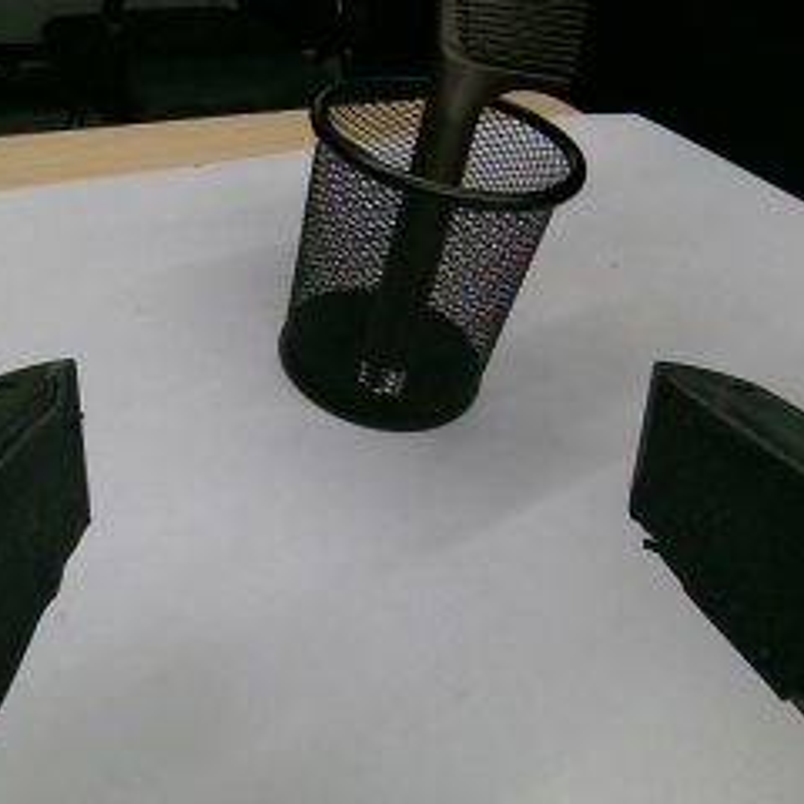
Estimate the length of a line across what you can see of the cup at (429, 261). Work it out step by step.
Actual size ≈ 7.5 cm
Edges: (302, 229), (520, 284)
Size in the image = √((520 - 302)² + (284 - 229)²) = 225 px
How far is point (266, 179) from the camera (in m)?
0.398
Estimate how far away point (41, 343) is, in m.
0.274
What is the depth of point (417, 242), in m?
0.218
